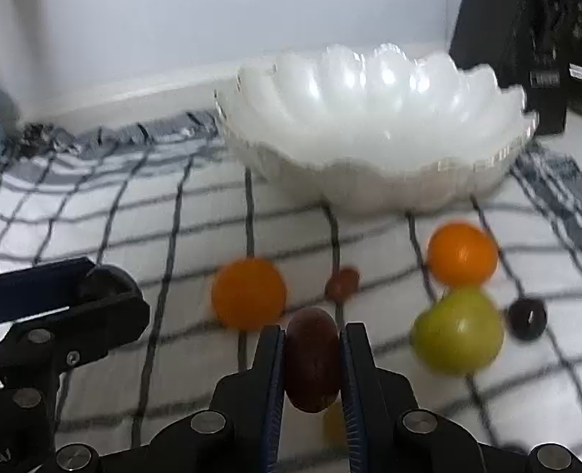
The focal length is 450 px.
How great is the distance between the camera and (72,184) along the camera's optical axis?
1.392 ft

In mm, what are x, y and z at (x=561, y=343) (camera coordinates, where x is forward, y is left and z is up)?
(227, -161, -66)

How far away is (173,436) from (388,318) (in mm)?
207

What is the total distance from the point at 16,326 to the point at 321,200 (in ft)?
0.857

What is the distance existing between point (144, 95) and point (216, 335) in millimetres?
359

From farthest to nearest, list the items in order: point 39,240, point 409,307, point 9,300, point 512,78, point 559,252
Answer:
point 512,78 → point 39,240 → point 559,252 → point 409,307 → point 9,300

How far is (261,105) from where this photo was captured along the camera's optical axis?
1.431 feet

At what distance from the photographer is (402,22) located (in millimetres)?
518

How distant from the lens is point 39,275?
0.146 m

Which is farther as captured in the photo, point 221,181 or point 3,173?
point 3,173

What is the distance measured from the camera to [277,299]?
25.4 cm

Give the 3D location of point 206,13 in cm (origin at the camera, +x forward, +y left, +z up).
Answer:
(47.1, 10.2, 26.0)

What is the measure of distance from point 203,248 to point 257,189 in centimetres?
8.4

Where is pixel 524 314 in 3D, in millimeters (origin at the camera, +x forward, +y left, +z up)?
(228, -133, -46)

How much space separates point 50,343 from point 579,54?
1.899 feet

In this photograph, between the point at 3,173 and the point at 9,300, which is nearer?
the point at 9,300

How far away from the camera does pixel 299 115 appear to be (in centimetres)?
46.2

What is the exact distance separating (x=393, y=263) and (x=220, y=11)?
366mm

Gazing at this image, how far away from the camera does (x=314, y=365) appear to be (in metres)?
0.110

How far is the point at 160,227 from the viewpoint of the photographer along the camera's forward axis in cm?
35.5

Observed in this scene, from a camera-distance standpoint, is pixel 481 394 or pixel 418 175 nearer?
pixel 481 394

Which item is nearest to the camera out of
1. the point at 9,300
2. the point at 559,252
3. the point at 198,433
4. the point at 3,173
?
the point at 198,433

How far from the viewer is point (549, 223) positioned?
0.314m
